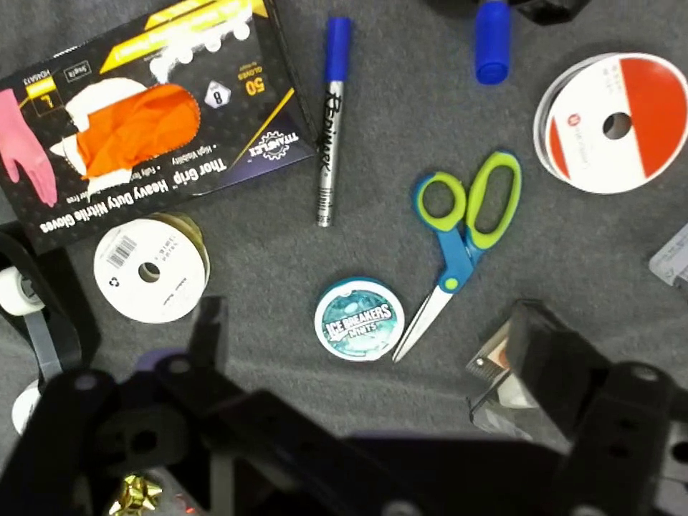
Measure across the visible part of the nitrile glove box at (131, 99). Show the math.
True span ~ 12.7 cm
Opposite edges: (107, 32), (170, 206)
Span in pixels = sqrt((170 - 107)**2 + (206 - 32)**2) = 185 px
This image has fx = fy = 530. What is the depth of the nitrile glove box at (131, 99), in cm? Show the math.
Depth = focal length * true span / span in pixels = 530 * 12.7 / 185 = 36.4 cm
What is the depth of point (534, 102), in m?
0.408
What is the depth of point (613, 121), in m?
0.388
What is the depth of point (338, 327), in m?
0.474
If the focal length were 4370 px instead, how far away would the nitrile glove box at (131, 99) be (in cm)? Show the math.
Depth = focal length * true span / span in pixels = 4370 * 12.7 / 185 = 300.0 cm
